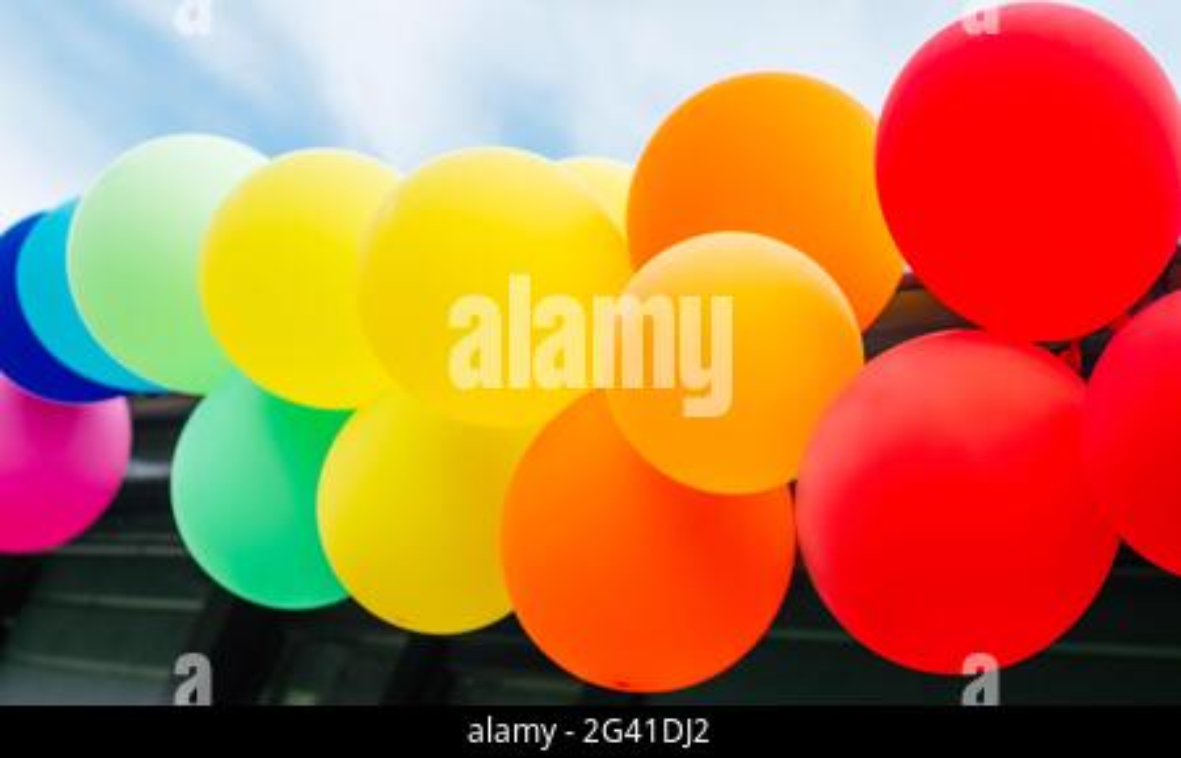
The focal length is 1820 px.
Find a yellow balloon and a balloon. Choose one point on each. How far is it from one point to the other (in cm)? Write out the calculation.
Yellow balloon: at (486, 281), depth ≈ 168.0 cm
Balloon: at (953, 504), depth ≈ 148.1 cm
Difference across the image ≈ 43.6 cm
Depth difference = 168.0 − 148.1 = 19.9 cm
Distance = √(difference across the image² + depth difference²) = √(43.6² + 19.9²) = 47.9 cm
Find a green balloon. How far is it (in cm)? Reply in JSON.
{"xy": [156, 255], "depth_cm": 200.3}
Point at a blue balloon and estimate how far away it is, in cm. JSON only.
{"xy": [61, 305], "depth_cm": 214.6}
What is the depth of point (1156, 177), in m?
1.48
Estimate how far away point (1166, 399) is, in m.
1.42
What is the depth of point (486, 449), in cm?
183.0
